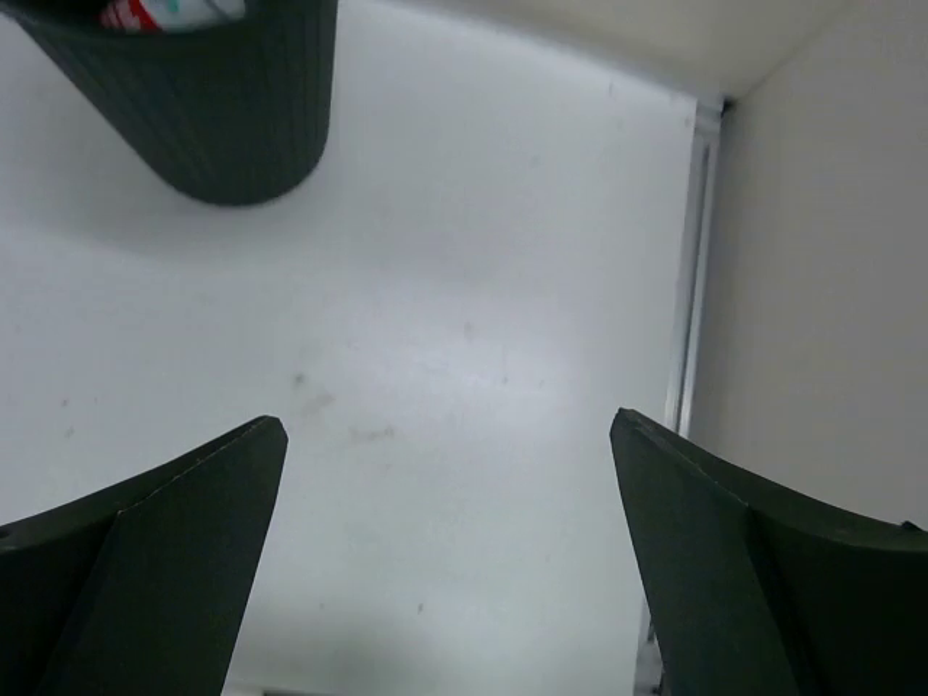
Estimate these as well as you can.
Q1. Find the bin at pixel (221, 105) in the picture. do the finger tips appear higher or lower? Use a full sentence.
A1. The finger tips are lower in the picture.

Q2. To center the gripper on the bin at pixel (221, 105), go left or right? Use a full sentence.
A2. Compared with the jaws, the bin at pixel (221, 105) is off to the left.

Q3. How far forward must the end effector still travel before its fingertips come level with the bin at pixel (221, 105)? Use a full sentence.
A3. Along where the gripper points, the separation between its tips and the bin at pixel (221, 105) is 28.2 cm.

